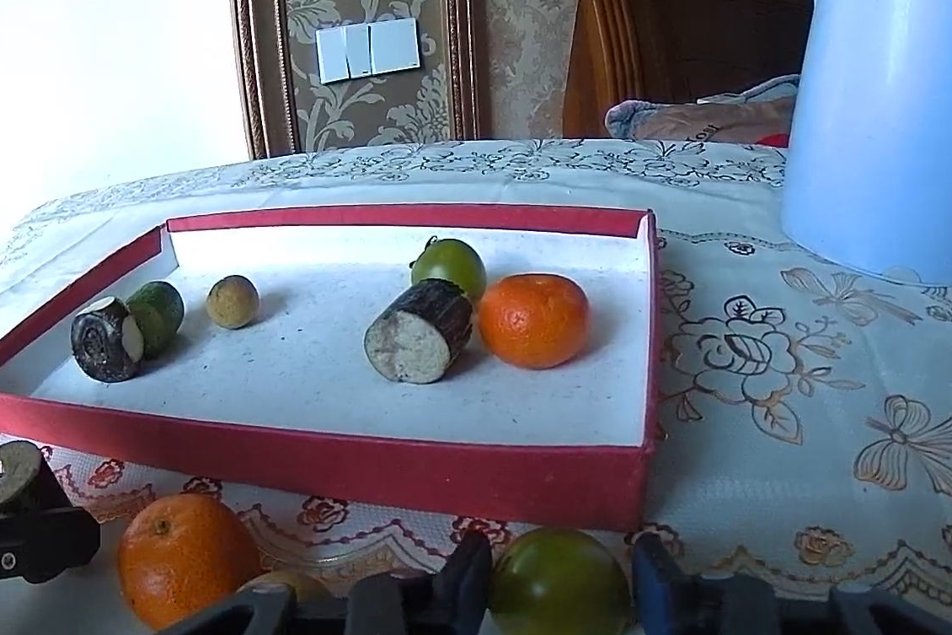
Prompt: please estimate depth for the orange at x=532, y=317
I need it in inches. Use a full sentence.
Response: The depth of the orange at x=532, y=317 is 9.3 inches.

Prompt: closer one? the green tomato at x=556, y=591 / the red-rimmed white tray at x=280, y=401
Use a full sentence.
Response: Looking at the green tomato at x=556, y=591 and the red-rimmed white tray at x=280, y=401, what sits nearer the lens is the green tomato.

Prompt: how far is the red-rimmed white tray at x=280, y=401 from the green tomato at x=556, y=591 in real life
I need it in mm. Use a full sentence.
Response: The actual distance between the green tomato at x=556, y=591 and the red-rimmed white tray at x=280, y=401 is close to 161 millimeters.

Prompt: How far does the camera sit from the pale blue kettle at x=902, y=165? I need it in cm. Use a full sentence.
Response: Relative to the camera, the pale blue kettle at x=902, y=165 sits at a depth of 31.0 centimeters.

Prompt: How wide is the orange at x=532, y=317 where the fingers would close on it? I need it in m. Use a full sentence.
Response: The orange at x=532, y=317 is roughly 0.043 meters across.

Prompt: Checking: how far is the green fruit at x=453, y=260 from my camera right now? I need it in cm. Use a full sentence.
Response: In this image, the depth of the green fruit at x=453, y=260 is roughly 27.5 centimeters.

